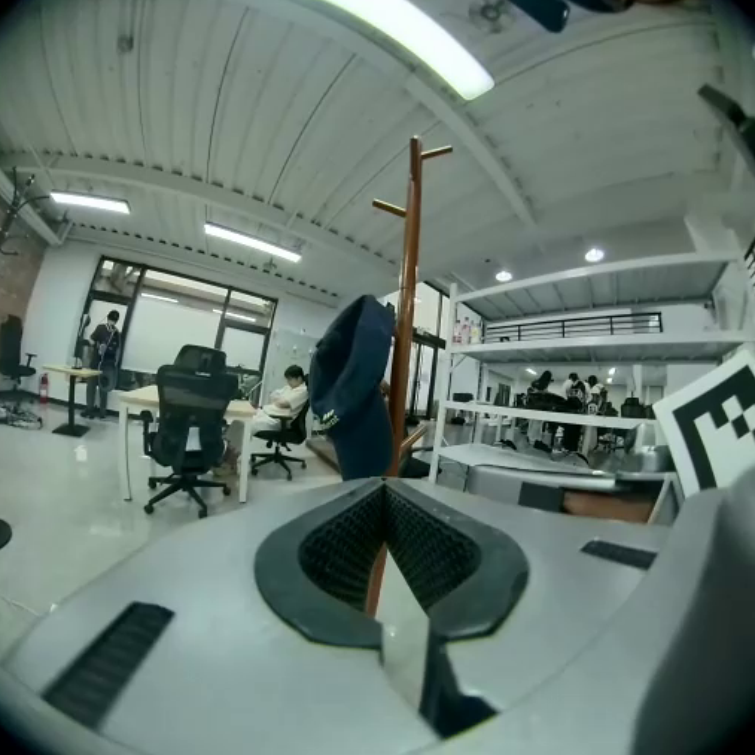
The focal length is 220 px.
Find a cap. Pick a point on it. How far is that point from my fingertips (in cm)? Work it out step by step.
Where the fingertips would meet: pixel (393, 473), depth ≈ 11.0 cm
Cap: pixel (352, 387), depth ≈ 29.1 cm
Forward = object depth - fingertip depth = 29.1 - 11.0 = 18.1 cm
Right of the fingertips ≈ -4.2 cm
Down from the fingertips ≈ -3.1 cm
Straight-line distance = √(forward² + right² + down²) = √(18.1² + (-4.2)² + (-3.1)²) = 18.8 cm
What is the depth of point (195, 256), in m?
2.95
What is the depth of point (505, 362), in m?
1.83
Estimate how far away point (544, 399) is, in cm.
130.7
